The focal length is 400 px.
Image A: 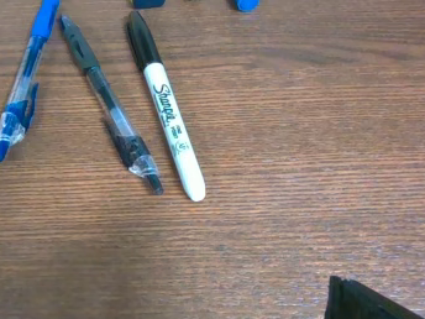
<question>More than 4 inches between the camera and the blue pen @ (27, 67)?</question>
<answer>Yes</answer>
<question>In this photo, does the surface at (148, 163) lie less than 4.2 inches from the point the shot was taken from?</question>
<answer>No</answer>
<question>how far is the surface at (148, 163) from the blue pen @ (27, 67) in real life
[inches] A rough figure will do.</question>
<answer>About 4 inches</answer>
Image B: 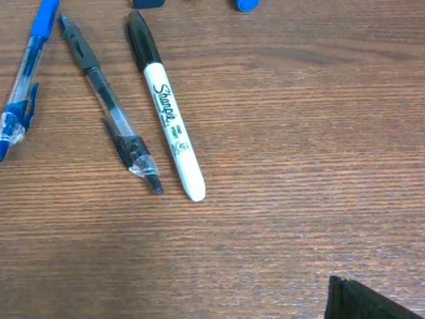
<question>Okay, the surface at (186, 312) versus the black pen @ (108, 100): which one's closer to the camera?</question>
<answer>The surface at (186, 312)</answer>
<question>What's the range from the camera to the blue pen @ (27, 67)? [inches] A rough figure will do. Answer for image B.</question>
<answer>About 9 inches</answer>
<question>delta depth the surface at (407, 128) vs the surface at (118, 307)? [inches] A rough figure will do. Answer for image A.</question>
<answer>About 3 inches</answer>
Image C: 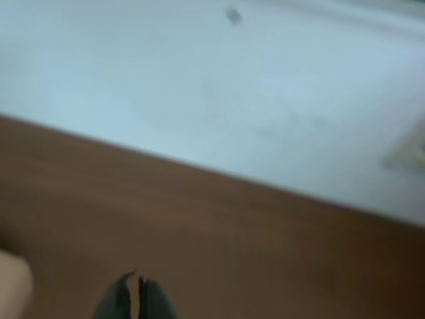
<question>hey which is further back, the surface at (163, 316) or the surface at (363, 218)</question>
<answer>The surface at (363, 218)</answer>
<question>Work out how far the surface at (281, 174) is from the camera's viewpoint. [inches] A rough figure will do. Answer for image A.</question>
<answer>About 9 inches</answer>
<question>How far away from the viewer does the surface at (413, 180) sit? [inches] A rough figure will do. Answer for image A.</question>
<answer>About 9 inches</answer>
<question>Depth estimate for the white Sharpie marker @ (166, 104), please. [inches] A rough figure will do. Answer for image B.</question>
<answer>About 9 inches</answer>
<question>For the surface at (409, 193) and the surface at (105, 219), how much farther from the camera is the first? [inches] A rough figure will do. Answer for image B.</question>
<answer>About 1 inch</answer>
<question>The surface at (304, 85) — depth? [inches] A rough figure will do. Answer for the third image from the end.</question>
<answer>About 10 inches</answer>
